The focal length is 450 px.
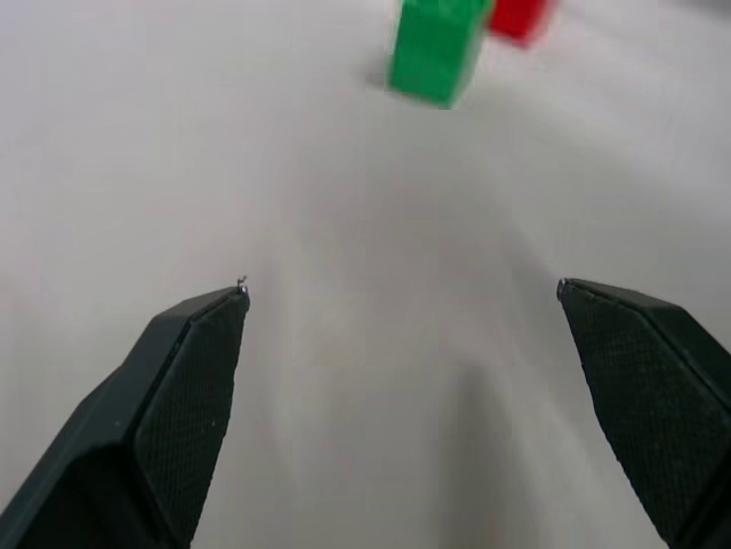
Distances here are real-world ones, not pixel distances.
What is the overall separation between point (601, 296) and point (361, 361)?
0.06 m

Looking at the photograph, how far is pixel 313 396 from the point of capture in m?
0.11

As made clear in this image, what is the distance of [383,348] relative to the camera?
12.4 cm

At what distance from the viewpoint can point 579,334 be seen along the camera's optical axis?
9.3 centimetres

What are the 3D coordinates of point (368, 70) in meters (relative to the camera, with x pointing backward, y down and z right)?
(-0.208, -0.094, 0.001)

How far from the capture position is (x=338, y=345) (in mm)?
123

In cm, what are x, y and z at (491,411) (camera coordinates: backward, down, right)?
(-11.6, 3.5, 3.2)

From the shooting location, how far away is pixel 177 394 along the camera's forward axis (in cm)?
6.5

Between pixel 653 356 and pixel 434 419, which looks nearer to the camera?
pixel 653 356

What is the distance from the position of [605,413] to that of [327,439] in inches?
2.38

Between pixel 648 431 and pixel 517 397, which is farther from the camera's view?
pixel 517 397

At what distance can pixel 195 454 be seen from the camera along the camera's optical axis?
0.07 meters

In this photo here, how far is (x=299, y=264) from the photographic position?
13.8 centimetres

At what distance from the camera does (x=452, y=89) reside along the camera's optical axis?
0.19 meters

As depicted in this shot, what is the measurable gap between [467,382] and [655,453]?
55 mm

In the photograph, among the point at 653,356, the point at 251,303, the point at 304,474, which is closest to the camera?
the point at 653,356

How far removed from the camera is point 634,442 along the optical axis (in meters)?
0.07

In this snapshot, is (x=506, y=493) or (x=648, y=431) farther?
(x=506, y=493)

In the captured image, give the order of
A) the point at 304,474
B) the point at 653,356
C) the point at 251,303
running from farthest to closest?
the point at 251,303 > the point at 304,474 > the point at 653,356

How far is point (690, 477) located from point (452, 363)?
0.214 ft

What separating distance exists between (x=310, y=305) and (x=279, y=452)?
42 mm

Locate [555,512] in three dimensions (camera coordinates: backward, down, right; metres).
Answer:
(-0.101, 0.054, 0.043)
